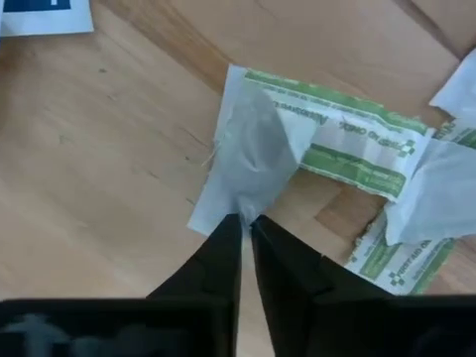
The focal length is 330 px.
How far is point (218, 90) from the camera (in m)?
0.09
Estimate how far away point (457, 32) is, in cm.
7.4
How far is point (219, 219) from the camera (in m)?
0.11
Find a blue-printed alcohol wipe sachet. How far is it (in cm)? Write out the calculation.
Position in the image: (32, 16)
Edge pixels: (3, 18), (91, 18)
Apparent span = 91 − 3 = 88 px
Real span ≈ 2.5 cm
Distance = focal length × real span / apparent span = 330 × 2.5 / 88 = 9.4 cm
